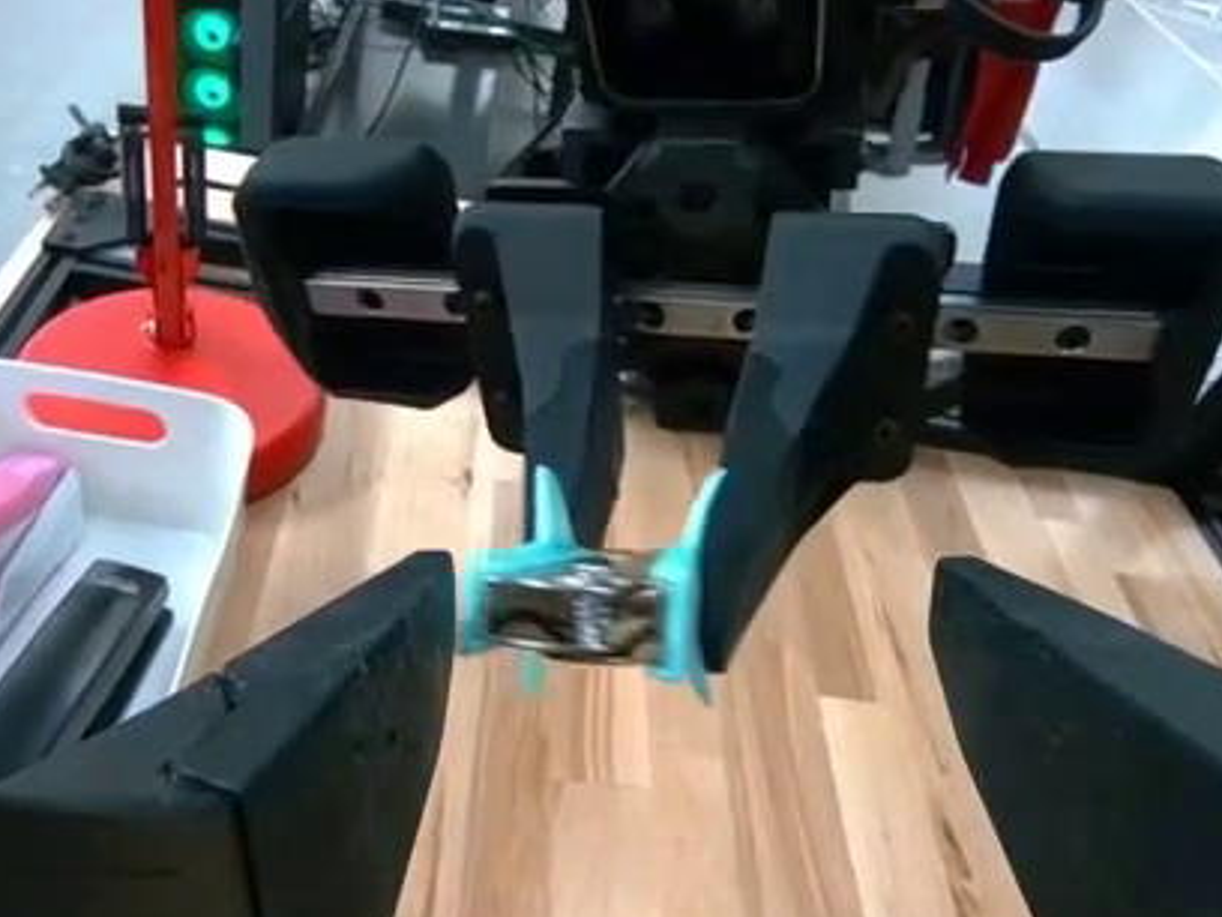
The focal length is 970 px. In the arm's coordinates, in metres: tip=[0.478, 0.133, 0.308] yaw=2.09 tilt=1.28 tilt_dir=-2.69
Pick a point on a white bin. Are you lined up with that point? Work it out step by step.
White bin: pixel (166, 489)
Where the gripper would land if lowered vertically: (703, 623)
Error right in the picture ≈ -0.166 m
Error up in the picture ≈ 0.252 m
Picture right, in the arm's axes = (cos(yaw), sin(yaw)) = (cos(2.09), sin(2.09)) = (-0.496, 0.868)
Picture up, in the arm's axes = (-sin(yaw), cos(yaw)) = (-0.868, -0.496)
Move = error right × picture right + error up × picture up = -0.166 × (-0.496, 0.868) + 0.252 × (-0.868, -0.496) = (-0.136, -0.269) m
Target = tip + move = (0.478, 0.133) + (-0.136, -0.269) = (0.342, -0.136) m
Length of the move = √((-0.136)² + (-0.269)²) = 0.301 m
Lined up (within 0.02 m)? 0.301 ≥ 0.02, so no
